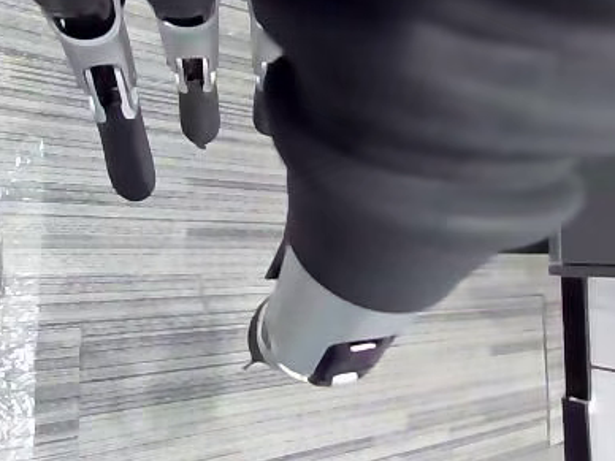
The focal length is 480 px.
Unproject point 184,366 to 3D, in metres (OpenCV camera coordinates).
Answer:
(-0.163, 0.180, 0.627)

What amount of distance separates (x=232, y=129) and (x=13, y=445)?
0.468 meters

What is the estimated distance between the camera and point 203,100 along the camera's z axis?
192mm

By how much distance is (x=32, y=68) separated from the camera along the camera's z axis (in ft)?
1.696

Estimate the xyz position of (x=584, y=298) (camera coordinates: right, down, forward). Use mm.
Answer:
(580, 141, 1092)

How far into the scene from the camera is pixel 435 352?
0.901 metres

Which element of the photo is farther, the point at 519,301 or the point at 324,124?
the point at 519,301

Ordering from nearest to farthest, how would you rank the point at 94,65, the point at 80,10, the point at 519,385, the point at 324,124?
the point at 324,124
the point at 80,10
the point at 94,65
the point at 519,385

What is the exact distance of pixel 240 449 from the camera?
674 mm

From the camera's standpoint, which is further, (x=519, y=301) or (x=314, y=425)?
(x=519, y=301)

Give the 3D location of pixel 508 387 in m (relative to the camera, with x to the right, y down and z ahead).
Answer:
(0.392, 0.309, 1.020)

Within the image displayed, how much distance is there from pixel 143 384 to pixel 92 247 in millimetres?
184

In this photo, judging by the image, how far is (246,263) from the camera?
2.235 feet

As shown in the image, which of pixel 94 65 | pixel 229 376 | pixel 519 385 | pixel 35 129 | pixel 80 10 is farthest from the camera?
pixel 519 385

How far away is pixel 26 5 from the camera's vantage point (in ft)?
1.676

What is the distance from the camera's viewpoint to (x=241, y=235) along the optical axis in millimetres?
676

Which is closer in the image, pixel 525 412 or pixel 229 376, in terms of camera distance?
pixel 229 376

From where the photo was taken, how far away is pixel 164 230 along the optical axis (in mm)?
611

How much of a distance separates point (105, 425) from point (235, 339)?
19.3 centimetres

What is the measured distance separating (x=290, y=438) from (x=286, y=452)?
2.0 centimetres

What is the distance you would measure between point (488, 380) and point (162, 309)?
68.0 cm

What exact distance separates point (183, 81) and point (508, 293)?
977mm

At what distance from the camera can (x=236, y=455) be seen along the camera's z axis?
67.0 centimetres
